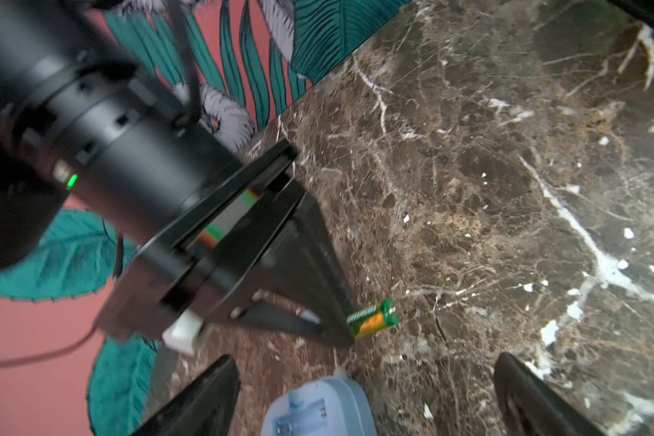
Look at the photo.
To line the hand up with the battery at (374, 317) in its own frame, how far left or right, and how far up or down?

Shift 6 mm to the right and 22 mm down.

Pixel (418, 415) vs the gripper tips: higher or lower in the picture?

Pixel (418, 415) is lower in the picture.

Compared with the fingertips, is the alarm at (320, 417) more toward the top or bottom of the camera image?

The alarm at (320, 417) is closer to the bottom edge than the fingertips.

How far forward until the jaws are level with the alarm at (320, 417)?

Roughly 52 mm ahead of the tips.

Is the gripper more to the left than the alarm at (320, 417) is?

nope

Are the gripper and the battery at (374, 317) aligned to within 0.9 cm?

nope

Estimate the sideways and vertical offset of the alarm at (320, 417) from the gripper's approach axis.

Aligning the claw with the alarm at (320, 417) in the tool frame takes 33 mm to the left and 128 mm down.

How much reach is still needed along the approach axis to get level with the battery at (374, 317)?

Still 43 mm.

